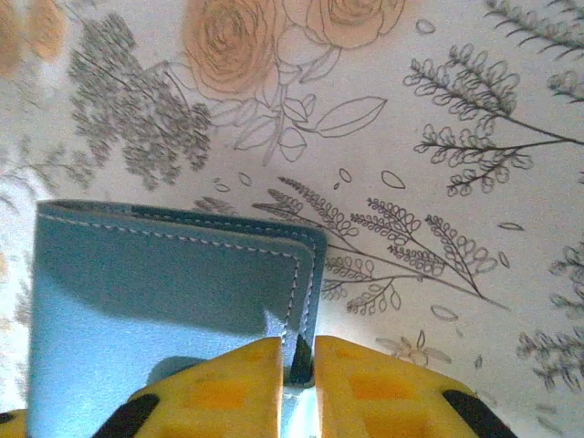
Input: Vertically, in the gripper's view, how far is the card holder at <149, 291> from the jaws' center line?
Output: 1.6 centimeters up
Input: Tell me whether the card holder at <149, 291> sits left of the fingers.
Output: yes
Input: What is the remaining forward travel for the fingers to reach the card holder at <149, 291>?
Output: 0.6 centimeters
